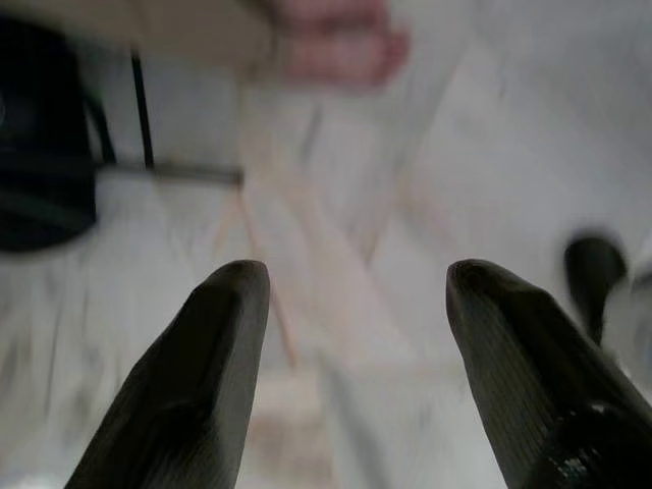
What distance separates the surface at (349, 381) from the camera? about 67.2 centimeters
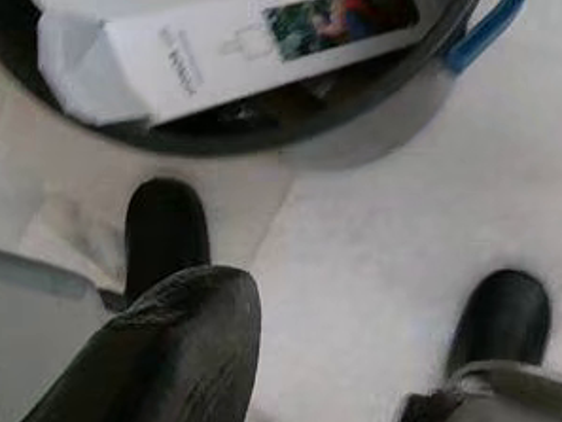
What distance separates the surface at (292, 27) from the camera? about 43.9 centimeters
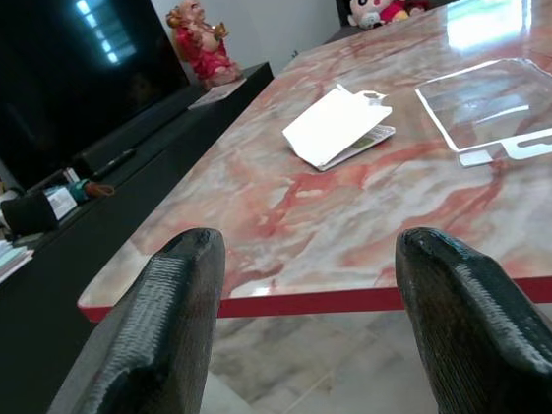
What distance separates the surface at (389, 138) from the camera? about 37.8 centimeters
